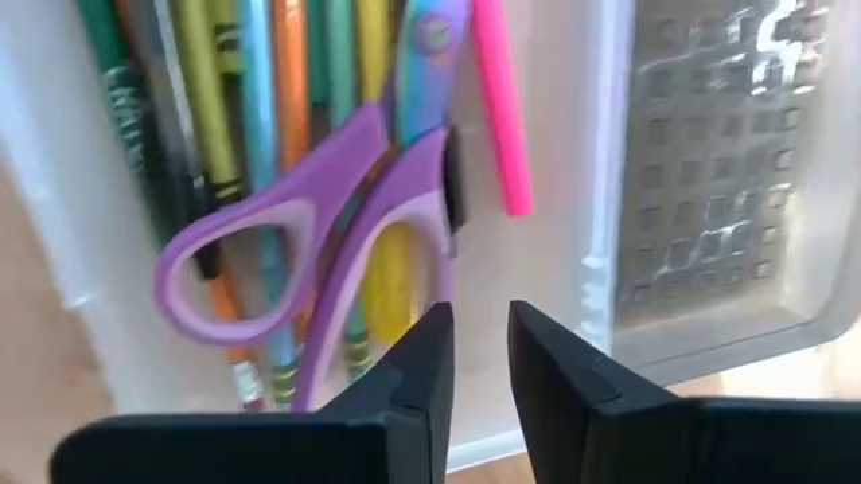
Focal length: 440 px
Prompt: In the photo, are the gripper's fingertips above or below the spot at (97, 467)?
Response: above

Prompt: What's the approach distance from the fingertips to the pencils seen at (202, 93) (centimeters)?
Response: 1.7 cm

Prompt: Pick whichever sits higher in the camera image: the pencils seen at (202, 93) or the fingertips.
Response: the pencils seen at (202, 93)

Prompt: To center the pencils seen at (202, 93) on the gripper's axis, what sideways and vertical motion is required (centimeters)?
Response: left 6.8 cm, up 5.3 cm

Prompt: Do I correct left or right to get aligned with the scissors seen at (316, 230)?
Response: left

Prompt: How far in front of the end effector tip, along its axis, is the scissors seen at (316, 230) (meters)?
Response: 0.005 m

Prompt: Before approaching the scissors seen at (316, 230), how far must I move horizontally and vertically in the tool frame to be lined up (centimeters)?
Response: left 3.9 cm, up 2.1 cm

